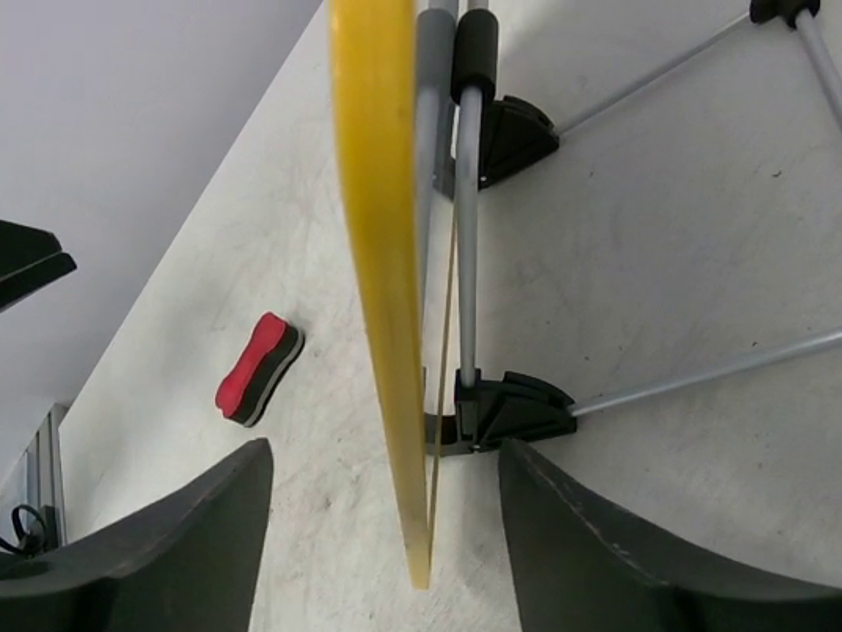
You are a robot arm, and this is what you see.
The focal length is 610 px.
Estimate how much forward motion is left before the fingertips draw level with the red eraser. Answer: 17.6 centimetres
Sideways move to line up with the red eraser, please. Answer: 7.0 centimetres to the left
